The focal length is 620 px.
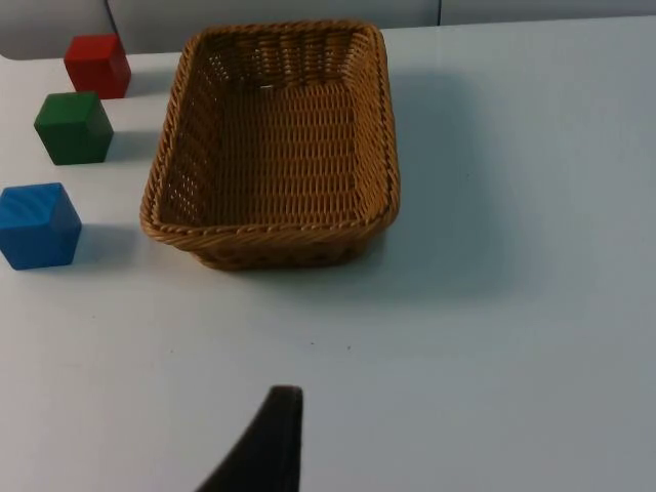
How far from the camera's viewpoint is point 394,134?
521 millimetres

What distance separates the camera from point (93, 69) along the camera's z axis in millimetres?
670

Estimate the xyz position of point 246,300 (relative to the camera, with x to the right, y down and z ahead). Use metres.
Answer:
(-0.064, 0.030, 0.499)

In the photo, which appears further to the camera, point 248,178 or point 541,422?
point 248,178

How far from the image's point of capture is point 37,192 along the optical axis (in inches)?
20.58

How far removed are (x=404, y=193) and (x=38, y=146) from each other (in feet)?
1.249

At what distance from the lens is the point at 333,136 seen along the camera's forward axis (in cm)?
62.2

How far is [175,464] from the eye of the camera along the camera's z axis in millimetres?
413

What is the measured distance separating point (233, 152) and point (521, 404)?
1.183 ft

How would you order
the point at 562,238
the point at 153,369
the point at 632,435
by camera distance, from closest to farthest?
1. the point at 632,435
2. the point at 153,369
3. the point at 562,238

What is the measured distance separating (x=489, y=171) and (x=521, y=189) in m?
0.035

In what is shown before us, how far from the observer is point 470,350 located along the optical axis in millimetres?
455

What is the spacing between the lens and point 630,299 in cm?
47.5

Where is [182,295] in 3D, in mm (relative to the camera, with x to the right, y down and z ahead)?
(-116, 26, 506)

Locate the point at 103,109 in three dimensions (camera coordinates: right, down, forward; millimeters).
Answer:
(-223, -155, 629)

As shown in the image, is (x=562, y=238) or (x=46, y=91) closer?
(x=562, y=238)

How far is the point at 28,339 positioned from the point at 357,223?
0.270 m

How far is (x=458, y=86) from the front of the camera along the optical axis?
671mm

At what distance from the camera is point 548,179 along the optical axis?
0.567 meters

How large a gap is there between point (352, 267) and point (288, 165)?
0.140 metres

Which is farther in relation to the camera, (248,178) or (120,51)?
(120,51)

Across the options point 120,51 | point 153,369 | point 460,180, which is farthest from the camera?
point 120,51

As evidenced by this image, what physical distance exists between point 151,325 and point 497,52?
0.487 m
